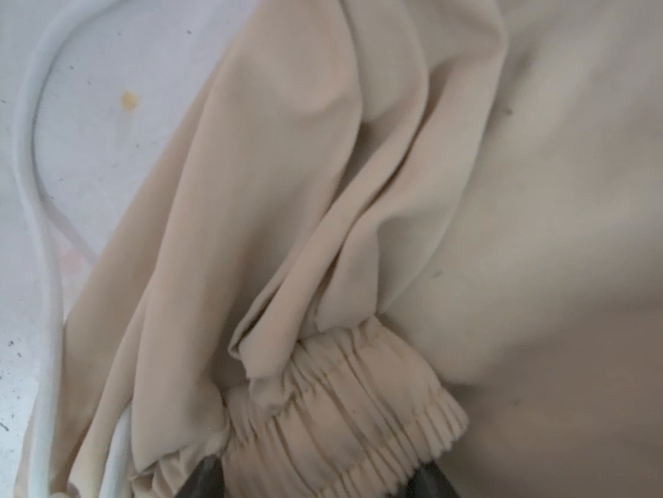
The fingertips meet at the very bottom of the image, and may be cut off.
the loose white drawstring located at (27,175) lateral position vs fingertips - Left by 10 cm.
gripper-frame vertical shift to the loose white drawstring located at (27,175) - Up by 5 cm.
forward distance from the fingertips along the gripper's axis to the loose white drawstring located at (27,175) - 8 cm.
